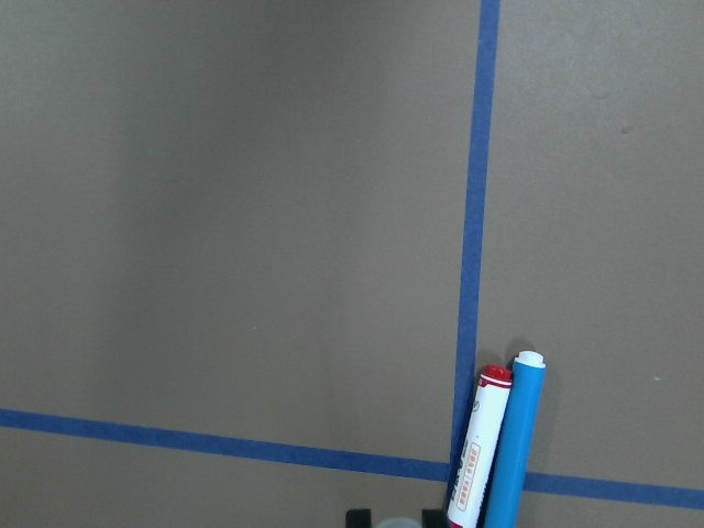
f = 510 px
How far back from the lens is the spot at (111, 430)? 0.283 metres.
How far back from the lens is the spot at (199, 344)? 0.280 metres.
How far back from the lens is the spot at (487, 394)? 0.256 metres.
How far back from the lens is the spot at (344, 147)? 0.277 metres.
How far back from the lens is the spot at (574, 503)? 0.264 metres.
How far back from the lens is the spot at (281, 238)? 0.278 metres.
